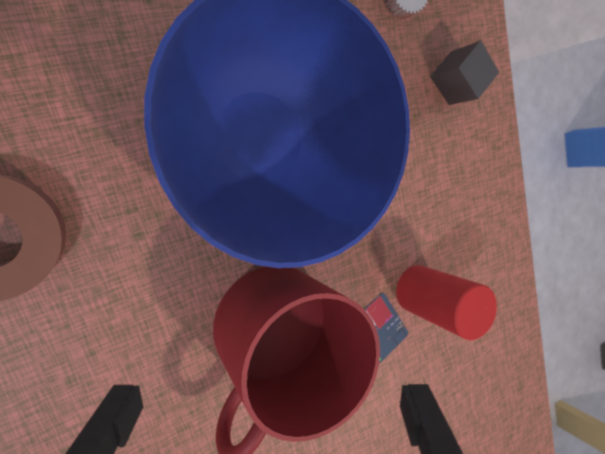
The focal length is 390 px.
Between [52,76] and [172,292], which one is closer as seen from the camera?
[52,76]

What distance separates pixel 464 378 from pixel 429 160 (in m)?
0.229

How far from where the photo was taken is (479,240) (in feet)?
1.259

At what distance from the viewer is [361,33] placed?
23.5 centimetres

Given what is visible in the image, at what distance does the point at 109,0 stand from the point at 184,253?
161 mm

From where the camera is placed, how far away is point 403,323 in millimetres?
356

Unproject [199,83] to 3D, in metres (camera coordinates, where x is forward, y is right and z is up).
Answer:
(0.244, -0.064, 0.090)

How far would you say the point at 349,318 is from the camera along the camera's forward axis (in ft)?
0.895

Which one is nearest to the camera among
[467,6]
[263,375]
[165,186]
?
[165,186]

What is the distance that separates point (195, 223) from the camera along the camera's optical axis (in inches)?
7.93

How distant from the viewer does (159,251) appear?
261 millimetres

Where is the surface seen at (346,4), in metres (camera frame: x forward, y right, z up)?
(0.220, 0.025, 0.126)

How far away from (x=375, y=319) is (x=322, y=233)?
4.82 inches

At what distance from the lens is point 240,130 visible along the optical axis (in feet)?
0.883

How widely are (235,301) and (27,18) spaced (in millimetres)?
203

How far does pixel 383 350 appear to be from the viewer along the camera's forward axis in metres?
0.350

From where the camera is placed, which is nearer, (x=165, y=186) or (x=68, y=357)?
(x=165, y=186)
